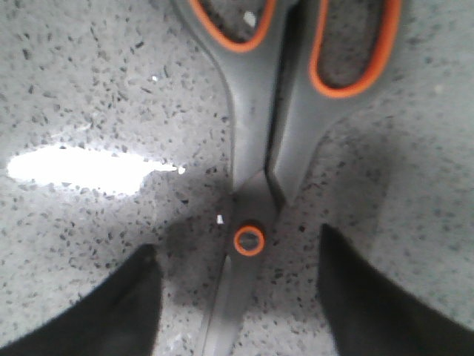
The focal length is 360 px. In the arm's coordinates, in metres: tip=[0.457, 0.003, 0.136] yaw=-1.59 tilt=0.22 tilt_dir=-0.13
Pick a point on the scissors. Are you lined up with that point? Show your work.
Scissors: pixel (274, 141)
Spot straight below the gripper: (242, 256)
Error right in the image ≈ 0.011 m
Error up in the image ≈ 0.040 m
Image right, in the arm's axes = (cos(yaw), sin(yaw)) = (cos(-1.59), sin(-1.59)) = (-0.019, -1.000)
Image up, in the arm's axes = (-sin(yaw), cos(yaw)) = (1.000, -0.019)
Move = error right × image right + error up × image up = 0.011 × (-0.019, -1.000) + 0.040 × (1.000, -0.019) = (0.040, -0.012) m
Goal = tip + move = (0.457, 0.003) + (0.040, -0.012) = (0.497, -0.009) m
Length of the move = √(0.040² + (-0.012)²) = 0.042 m
Lined up (within 0.02 m)? 0.042 ≥ 0.02, so no
